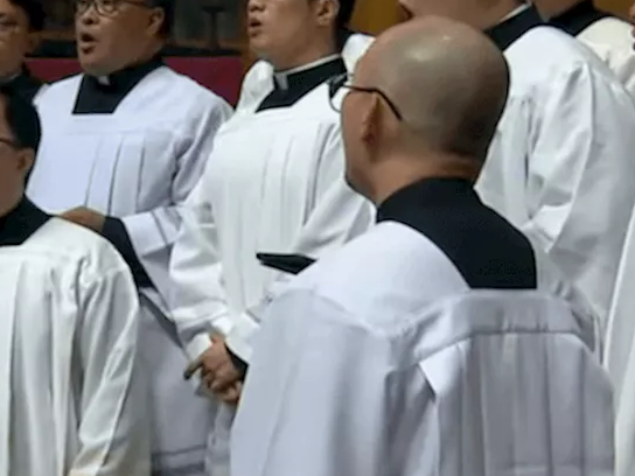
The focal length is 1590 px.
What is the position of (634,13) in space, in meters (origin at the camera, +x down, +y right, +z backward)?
(-0.48, 0.67, -3.46)

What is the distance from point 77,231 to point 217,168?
0.49m

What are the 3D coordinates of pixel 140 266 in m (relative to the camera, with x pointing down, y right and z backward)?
(0.08, -0.49, -4.39)

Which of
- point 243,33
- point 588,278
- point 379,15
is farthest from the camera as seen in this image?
point 243,33

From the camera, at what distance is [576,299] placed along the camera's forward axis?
2.44m

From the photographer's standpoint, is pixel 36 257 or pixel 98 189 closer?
pixel 36 257

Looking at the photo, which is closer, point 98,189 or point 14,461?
point 14,461

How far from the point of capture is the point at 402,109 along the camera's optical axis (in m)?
2.22

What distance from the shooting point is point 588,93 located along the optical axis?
359 cm

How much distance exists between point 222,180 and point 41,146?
2.94 ft

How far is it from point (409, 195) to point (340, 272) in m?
0.17

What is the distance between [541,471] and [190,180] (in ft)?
8.16

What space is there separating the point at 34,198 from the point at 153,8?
67 cm

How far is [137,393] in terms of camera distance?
3.76 metres

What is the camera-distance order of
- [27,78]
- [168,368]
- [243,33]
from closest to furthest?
[168,368], [27,78], [243,33]

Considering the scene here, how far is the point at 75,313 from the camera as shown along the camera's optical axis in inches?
147

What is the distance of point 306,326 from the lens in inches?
82.6

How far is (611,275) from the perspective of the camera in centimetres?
358

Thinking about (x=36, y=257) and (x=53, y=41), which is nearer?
(x=36, y=257)

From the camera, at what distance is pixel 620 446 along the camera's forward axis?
3294mm

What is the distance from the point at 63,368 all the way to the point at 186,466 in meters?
0.71

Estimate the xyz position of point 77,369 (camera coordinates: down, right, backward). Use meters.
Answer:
(0.31, -0.57, -3.76)

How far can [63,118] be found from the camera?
4768 millimetres
